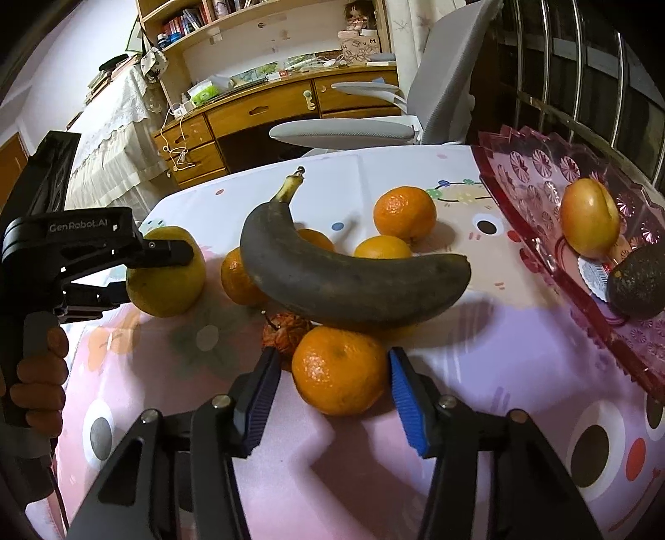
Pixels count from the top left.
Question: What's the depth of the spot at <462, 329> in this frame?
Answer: 13.5 centimetres

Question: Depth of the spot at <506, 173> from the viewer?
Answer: 14.7 centimetres

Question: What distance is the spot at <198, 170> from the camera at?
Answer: 104.4 centimetres

